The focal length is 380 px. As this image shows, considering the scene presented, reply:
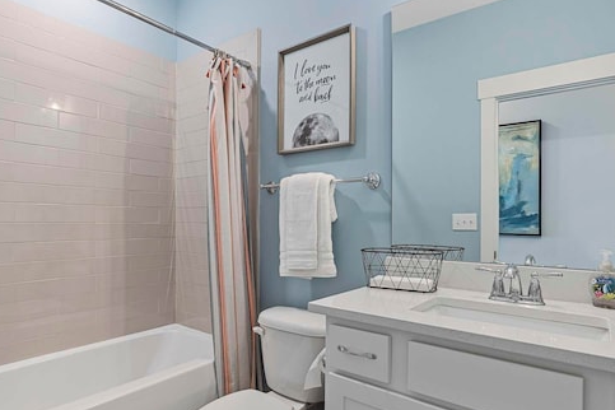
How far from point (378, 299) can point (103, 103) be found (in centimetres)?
191

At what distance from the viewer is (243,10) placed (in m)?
2.20

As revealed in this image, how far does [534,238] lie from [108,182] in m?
2.11

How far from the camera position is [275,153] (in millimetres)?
2039

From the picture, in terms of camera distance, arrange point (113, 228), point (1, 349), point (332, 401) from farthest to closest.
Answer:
point (113, 228) → point (1, 349) → point (332, 401)

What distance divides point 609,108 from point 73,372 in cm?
253

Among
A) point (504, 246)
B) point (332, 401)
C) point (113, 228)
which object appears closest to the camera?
point (332, 401)

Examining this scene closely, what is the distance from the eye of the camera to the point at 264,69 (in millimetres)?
2105

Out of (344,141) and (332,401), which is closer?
(332,401)

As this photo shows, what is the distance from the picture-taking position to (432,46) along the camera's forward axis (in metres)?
1.56

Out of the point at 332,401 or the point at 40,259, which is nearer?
the point at 332,401

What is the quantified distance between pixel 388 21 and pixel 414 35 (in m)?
0.15

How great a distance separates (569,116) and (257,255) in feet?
4.83

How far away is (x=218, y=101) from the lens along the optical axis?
1.93m

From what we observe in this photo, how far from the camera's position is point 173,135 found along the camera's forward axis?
2531 mm

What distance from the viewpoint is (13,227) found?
1.79m

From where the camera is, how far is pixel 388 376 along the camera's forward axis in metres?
0.99

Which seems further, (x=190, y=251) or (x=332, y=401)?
(x=190, y=251)

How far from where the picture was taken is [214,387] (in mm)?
1783

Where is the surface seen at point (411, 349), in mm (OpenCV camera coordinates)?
(261, 366, 956)

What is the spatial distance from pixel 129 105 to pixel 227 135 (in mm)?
803

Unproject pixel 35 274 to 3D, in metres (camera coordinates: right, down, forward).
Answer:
(-1.39, 0.35, 1.85)

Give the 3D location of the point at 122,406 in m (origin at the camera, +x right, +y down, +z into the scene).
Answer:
(-0.72, 0.79, 1.41)
